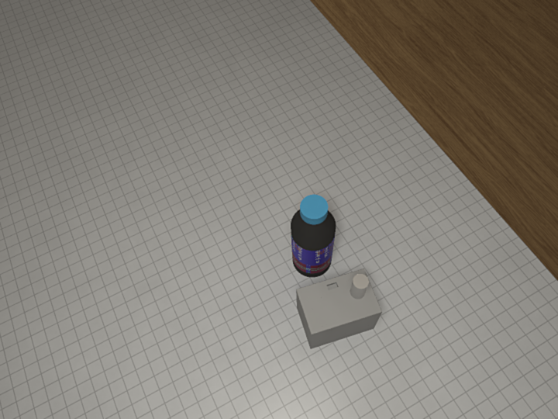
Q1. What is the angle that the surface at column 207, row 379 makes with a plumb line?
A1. 90°.

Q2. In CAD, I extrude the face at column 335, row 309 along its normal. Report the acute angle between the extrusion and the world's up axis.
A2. 0°.

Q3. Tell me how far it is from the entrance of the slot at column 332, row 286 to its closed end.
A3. 0.4 cm.

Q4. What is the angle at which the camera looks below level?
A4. 61°.

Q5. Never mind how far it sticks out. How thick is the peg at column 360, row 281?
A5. 1.7 cm.

